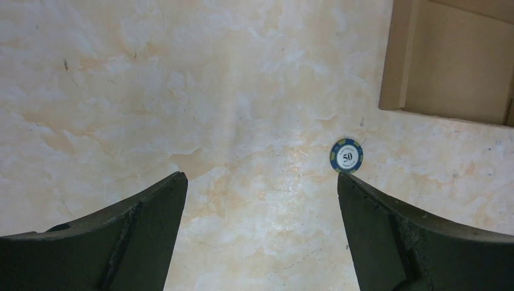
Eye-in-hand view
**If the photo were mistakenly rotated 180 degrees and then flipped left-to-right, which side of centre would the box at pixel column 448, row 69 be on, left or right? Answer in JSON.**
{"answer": "right"}

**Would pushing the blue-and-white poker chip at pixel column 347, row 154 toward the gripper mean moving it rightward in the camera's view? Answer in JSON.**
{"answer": "no"}

